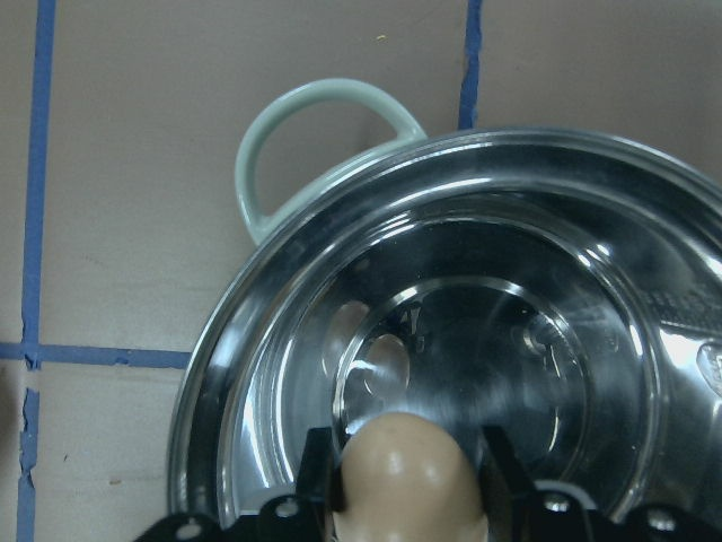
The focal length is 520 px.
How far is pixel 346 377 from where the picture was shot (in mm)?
240

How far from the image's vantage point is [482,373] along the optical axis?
0.26 meters

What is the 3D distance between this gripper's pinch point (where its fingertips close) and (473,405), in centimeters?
10.0

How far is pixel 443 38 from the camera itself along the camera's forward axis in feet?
0.92

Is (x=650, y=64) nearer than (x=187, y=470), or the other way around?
(x=187, y=470)

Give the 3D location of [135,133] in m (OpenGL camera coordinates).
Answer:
(-0.125, 0.074, -0.283)

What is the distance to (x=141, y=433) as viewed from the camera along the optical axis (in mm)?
288

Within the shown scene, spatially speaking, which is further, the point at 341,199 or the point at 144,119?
the point at 144,119

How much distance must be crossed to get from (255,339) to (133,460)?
166 mm

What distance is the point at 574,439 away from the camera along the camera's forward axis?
0.25 m

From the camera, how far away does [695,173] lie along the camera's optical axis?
0.551 feet

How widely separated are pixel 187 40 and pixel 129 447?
0.738 ft

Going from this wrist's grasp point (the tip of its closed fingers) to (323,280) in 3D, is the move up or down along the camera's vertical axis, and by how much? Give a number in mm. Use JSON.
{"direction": "up", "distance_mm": 54}

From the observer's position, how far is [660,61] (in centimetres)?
28.0

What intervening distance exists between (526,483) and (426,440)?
0.04 m

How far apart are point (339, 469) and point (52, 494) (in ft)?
0.75

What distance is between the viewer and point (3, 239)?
0.28 meters

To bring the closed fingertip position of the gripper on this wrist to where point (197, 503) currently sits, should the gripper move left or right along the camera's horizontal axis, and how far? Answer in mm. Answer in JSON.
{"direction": "left", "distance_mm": 66}

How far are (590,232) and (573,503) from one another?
0.414 feet

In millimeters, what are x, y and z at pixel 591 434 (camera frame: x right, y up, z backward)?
(105, -77, -244)

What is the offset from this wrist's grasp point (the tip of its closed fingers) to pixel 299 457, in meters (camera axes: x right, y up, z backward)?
(-0.038, -0.016, -0.048)

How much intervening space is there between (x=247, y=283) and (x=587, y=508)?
0.11 m

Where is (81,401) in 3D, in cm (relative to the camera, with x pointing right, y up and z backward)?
(-15.7, -7.2, -28.7)

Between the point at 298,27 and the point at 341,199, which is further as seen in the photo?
the point at 298,27

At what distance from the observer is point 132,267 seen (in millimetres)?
285
